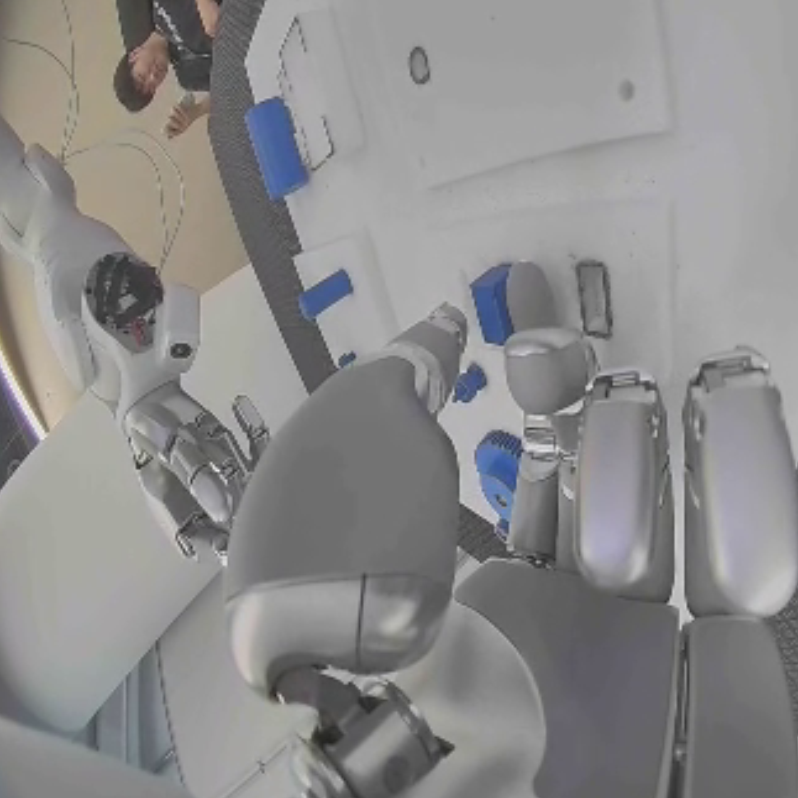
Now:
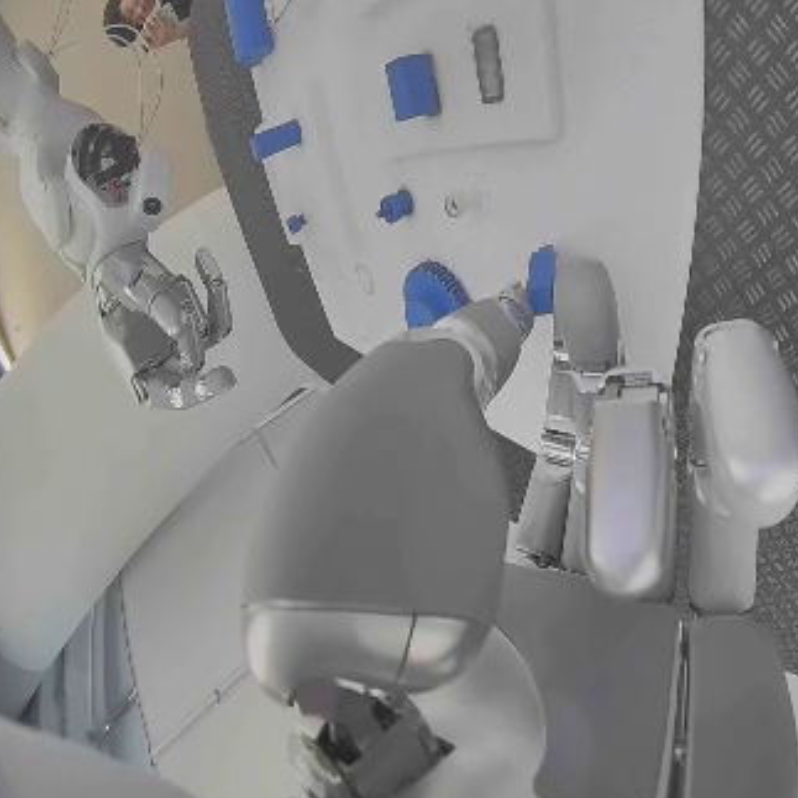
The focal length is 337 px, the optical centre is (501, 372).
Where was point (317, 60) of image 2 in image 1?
[366, 214]
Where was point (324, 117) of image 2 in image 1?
[378, 274]
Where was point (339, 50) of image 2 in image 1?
[395, 214]
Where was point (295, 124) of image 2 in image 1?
[343, 275]
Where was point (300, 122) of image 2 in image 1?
[349, 273]
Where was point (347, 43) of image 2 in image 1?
[404, 210]
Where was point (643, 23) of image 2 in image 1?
[771, 292]
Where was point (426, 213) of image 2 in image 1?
[503, 400]
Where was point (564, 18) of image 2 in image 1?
[686, 267]
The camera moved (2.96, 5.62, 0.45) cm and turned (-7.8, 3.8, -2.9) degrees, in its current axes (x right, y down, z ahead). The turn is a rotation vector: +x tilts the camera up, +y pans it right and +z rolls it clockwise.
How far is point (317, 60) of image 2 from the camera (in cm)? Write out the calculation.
Same point in image 1: (366, 214)
Lens distortion: too large to triangulate
Estimated depth: about 15.9 cm
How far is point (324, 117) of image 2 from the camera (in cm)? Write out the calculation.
Same point in image 1: (378, 274)
Lens distortion: too large to triangulate
Estimated depth: about 18.0 cm
